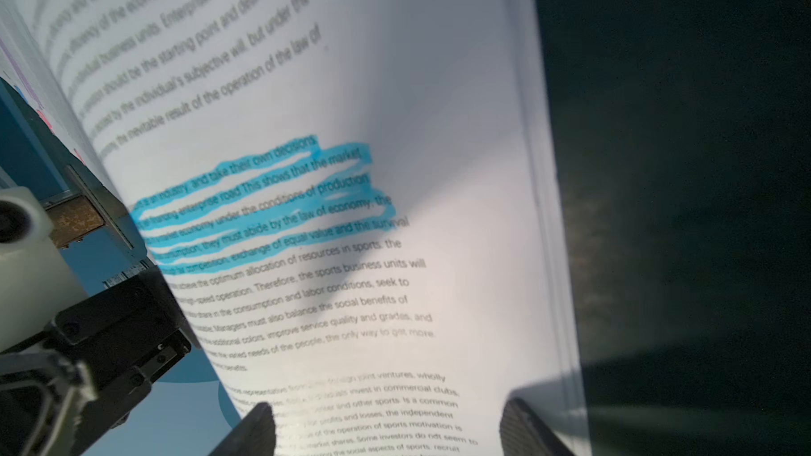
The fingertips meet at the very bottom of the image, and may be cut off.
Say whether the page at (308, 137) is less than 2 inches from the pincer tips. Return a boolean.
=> False
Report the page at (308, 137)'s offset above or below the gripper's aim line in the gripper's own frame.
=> Up 3.0 inches
